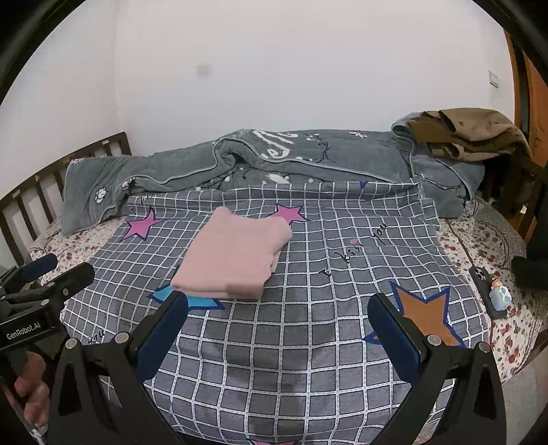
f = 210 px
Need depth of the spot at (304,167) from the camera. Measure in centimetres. 63.4 cm
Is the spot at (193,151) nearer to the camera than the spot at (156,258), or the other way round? The spot at (156,258)
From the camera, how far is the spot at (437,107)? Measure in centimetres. 68.6 cm
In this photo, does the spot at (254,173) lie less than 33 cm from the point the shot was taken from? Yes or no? No
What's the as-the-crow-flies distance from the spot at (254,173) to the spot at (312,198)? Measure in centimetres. 20.1 cm
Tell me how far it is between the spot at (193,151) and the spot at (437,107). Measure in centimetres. 116.6 cm
